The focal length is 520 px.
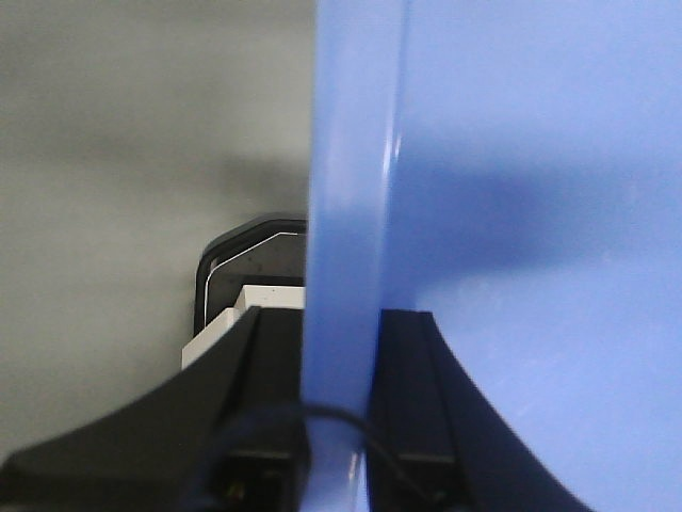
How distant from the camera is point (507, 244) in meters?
0.14

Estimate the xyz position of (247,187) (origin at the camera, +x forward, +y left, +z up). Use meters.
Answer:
(0.980, 0.150, 0.085)

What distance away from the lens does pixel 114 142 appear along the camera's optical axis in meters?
0.92

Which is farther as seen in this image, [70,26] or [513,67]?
[70,26]

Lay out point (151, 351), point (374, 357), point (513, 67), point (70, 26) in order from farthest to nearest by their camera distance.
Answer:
point (70, 26), point (151, 351), point (513, 67), point (374, 357)

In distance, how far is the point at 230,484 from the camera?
0.233ft

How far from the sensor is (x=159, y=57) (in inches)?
38.63

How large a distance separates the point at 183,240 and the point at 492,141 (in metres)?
0.88

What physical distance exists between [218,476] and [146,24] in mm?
1125

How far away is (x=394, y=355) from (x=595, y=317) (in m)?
0.08

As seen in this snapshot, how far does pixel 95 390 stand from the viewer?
91.4cm

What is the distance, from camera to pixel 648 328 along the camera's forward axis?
15.0 centimetres

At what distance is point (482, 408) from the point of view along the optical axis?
0.08m

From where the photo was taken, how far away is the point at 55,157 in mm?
907

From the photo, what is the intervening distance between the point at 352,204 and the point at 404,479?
41 mm

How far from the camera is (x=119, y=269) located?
935 mm

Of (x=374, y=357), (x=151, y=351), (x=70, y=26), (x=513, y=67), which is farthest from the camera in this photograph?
(x=70, y=26)

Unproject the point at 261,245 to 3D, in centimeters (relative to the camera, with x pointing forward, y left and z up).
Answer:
(100.6, 12.8, -2.5)

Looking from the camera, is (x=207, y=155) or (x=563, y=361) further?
(x=207, y=155)

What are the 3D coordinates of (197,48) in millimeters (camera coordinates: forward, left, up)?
(1020, 252, 355)

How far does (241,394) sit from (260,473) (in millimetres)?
13

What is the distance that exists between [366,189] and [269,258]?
0.91 metres

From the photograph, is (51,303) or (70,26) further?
(70,26)
